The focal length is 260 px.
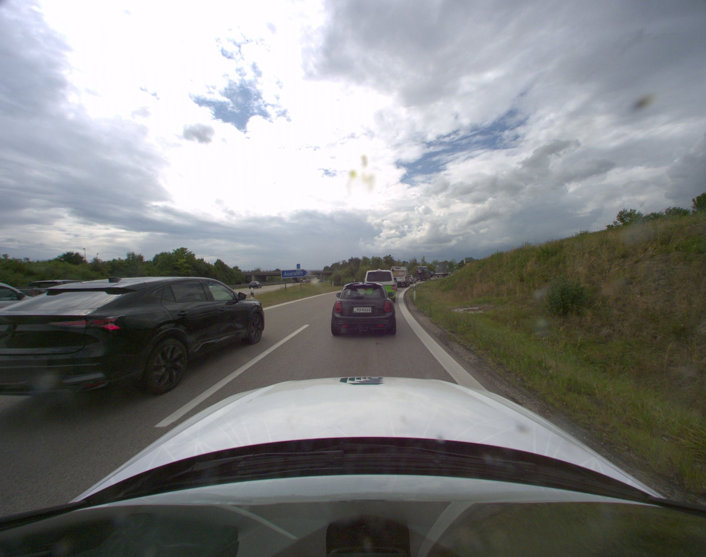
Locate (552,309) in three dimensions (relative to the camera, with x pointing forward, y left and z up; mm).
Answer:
(8236, -6072, -1010)

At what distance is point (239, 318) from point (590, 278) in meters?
11.2

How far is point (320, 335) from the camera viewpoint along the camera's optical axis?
22.3 feet

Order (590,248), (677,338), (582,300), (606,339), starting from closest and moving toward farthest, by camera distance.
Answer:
(677,338) < (606,339) < (582,300) < (590,248)

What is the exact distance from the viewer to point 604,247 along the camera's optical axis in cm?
1012

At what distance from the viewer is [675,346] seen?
16.6 feet

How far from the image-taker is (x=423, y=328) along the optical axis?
7.75m

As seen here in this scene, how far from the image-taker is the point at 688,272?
21.0 ft

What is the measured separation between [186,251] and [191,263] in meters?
4.49

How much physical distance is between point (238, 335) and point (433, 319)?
633cm

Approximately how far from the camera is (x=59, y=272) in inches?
1572

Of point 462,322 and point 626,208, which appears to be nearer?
point 462,322

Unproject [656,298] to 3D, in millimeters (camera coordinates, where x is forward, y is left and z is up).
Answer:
(6372, -7210, -516)

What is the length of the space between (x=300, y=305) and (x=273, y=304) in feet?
5.83

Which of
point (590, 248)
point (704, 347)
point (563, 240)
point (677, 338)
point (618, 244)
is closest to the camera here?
point (704, 347)

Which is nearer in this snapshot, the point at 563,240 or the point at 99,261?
the point at 563,240

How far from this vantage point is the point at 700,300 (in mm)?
5389

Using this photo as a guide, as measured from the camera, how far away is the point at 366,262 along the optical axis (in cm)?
7785

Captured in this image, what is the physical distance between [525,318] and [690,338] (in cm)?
350

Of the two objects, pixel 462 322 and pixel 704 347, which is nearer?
pixel 704 347

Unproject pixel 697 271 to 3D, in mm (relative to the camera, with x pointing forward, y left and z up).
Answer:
(6300, -8093, 133)

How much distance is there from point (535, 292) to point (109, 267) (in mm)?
72037

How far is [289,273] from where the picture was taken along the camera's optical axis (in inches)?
1289
